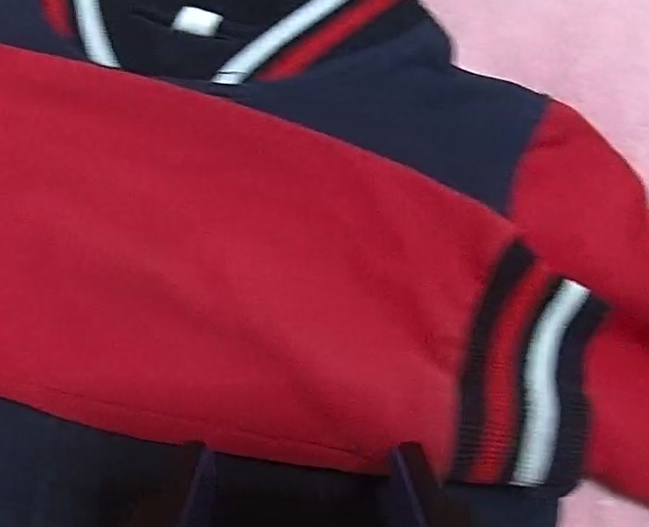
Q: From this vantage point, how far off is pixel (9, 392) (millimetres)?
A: 126
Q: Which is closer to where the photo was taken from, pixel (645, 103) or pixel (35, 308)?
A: pixel (35, 308)
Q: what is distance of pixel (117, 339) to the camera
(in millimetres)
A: 133
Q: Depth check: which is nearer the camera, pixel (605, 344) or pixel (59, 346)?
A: pixel (59, 346)
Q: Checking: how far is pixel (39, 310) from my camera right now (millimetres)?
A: 133
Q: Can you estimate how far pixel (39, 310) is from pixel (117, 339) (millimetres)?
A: 26
